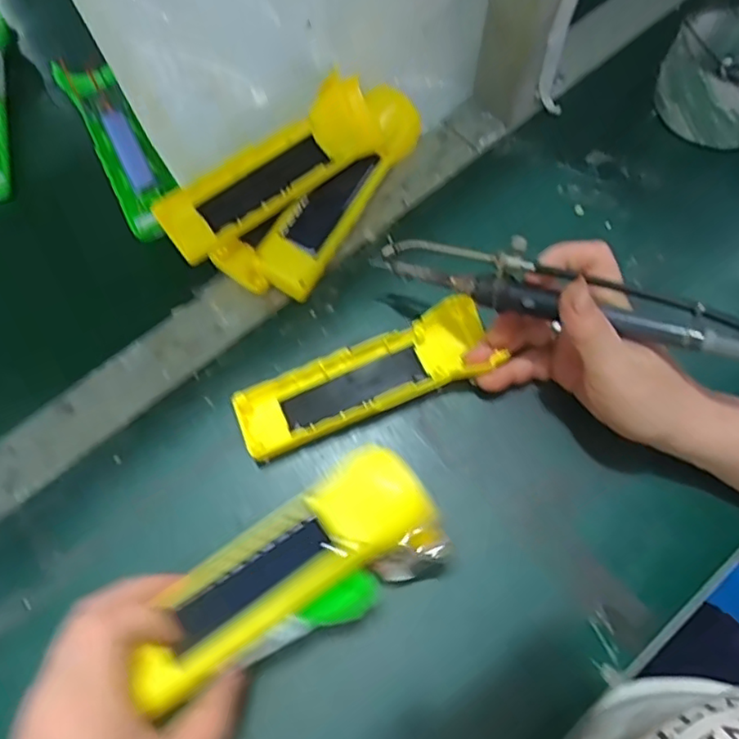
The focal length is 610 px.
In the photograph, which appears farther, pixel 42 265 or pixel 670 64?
pixel 42 265

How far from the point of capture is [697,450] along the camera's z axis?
329mm

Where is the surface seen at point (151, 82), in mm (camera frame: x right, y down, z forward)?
(-134, -176, 375)

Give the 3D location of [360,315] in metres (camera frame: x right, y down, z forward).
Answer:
(-0.006, -0.036, 0.409)

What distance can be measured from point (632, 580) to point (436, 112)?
35.3 cm

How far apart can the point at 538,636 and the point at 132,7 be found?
42.7cm

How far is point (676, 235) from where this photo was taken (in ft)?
1.42

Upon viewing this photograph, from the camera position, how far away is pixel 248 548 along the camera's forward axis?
1.006ft

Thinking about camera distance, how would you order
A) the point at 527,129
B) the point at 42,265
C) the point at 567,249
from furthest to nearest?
the point at 42,265, the point at 527,129, the point at 567,249

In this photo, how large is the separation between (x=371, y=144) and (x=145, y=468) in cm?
26.4

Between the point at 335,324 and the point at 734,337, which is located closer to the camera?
the point at 734,337

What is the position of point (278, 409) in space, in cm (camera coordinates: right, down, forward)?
(-5.7, 2.5, 38.1)

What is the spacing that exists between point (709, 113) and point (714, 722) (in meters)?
0.39

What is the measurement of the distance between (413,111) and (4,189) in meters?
0.30

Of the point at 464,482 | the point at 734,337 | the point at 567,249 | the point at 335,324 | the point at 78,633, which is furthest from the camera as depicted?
the point at 335,324

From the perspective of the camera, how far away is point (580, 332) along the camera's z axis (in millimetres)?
303

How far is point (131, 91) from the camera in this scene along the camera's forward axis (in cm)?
37.4

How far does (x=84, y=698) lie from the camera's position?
0.25 metres

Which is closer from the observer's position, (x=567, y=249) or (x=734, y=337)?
(x=734, y=337)

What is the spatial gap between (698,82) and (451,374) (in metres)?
0.28

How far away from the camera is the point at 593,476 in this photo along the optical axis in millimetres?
369

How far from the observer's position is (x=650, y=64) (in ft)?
1.52

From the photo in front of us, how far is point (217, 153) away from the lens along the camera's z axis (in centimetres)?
41.5
